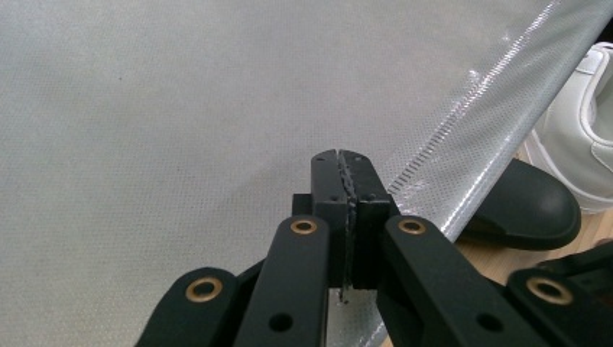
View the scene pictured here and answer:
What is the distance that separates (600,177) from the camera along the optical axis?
268mm

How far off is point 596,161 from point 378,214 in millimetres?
290

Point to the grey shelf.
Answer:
(181, 109)

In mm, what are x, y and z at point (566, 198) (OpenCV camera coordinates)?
(247, 24, 296)

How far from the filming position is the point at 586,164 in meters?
0.272

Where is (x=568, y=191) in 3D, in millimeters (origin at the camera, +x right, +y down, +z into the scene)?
(251, 17, 298)

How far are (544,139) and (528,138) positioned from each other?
0.020 m

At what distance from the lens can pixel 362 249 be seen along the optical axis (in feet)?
0.284

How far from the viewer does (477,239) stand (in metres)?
0.294

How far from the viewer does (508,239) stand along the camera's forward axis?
287 millimetres

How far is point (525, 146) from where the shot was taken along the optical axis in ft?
1.083

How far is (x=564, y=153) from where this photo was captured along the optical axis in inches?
11.26

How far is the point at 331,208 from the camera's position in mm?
85
